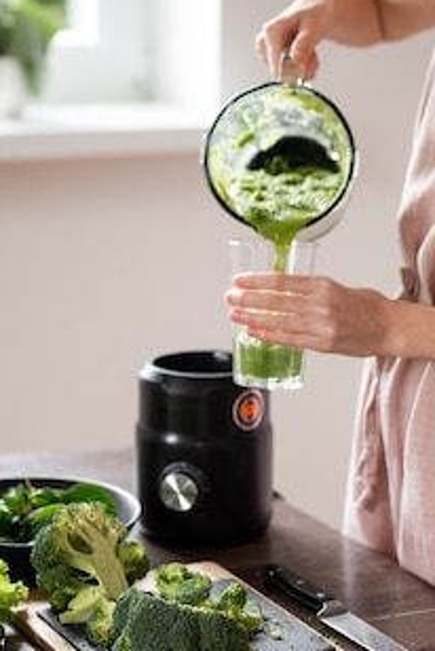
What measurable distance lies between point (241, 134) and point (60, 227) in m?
1.31

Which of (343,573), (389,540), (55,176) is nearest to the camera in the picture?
(343,573)

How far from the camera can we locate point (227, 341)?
11.0 ft

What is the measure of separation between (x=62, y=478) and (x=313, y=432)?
4.74ft

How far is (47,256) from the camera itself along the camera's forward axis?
3.25m

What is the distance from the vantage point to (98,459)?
2.26 meters

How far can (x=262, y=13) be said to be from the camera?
3275mm

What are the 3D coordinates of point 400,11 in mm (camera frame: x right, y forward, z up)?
(243, 2483, 417)

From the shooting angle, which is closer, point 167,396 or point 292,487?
point 167,396

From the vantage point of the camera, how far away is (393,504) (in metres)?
2.23

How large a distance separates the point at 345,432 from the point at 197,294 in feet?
1.32

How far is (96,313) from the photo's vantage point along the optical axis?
3.31 meters

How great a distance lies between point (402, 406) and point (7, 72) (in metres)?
1.32

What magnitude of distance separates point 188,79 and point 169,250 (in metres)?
0.33

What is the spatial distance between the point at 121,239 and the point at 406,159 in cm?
56

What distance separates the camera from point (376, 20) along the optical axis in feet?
8.21

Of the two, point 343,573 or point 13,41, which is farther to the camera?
point 13,41

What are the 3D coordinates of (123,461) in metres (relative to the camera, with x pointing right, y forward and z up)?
(-0.11, 2.25, -0.16)

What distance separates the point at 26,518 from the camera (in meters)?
1.91

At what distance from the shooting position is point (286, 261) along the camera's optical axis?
1.92 meters

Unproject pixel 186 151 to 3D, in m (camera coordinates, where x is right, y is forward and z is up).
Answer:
(-0.05, 3.26, 0.30)

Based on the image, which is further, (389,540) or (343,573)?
(389,540)

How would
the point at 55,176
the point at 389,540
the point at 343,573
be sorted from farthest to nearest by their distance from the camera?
1. the point at 55,176
2. the point at 389,540
3. the point at 343,573
